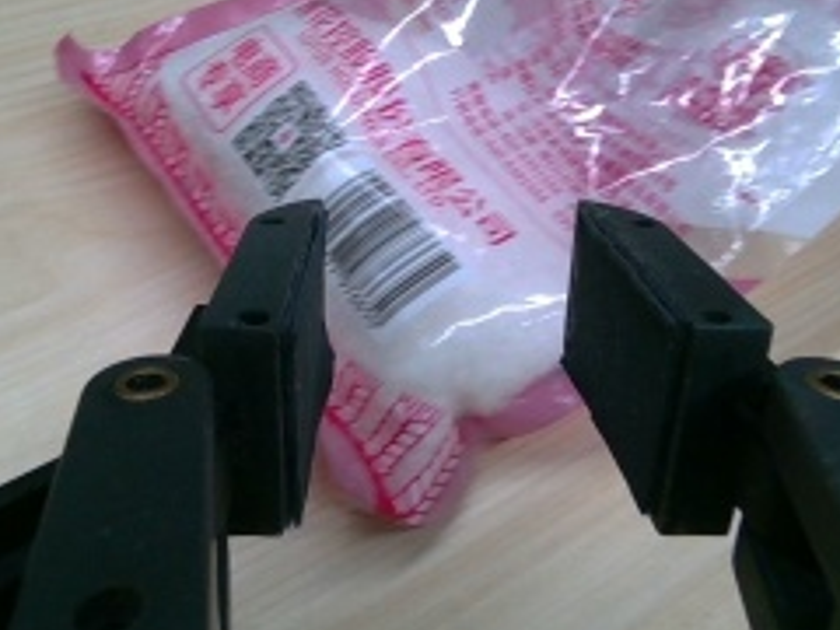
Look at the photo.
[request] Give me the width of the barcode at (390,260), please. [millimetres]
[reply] 20
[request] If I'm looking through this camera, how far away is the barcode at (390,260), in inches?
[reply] 6.0
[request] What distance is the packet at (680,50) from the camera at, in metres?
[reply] 0.191
